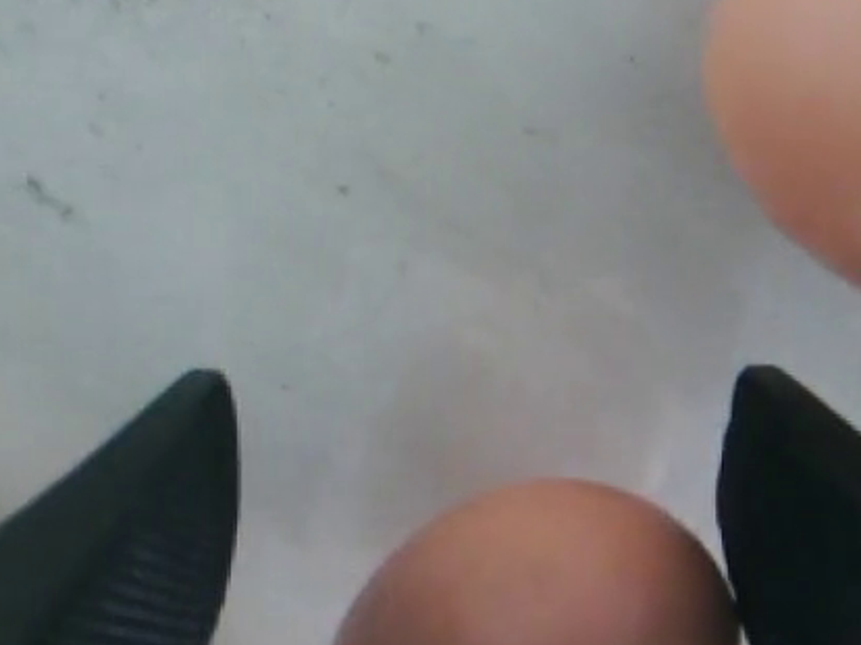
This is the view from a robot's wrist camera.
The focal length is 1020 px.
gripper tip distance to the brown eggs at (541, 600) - 0.024m.
